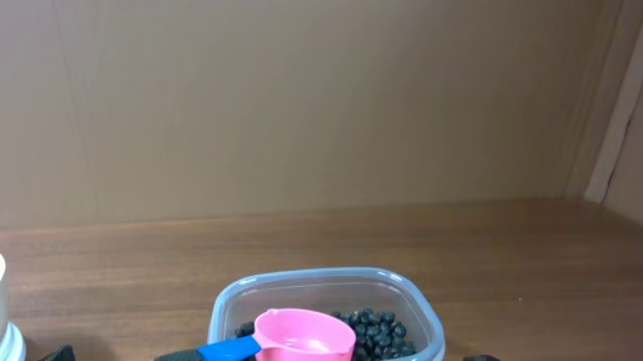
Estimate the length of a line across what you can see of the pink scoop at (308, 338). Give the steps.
Physical size ≈ 7.0 cm
Edges: (255, 338), (355, 338)
Size in the image = 355 − 255 = 100 px
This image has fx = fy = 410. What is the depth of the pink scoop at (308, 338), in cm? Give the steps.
Depth = focal length × physical size ÷ size in the image = 410 × 7.0 ÷ 100 = 28.7 cm
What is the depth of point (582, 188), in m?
0.641
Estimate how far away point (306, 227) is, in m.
0.588
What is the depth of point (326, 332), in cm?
30.3
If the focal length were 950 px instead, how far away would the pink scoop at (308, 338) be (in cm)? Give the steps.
Depth = focal length × physical size ÷ size in the image = 950 × 7.0 ÷ 100 = 66.5 cm
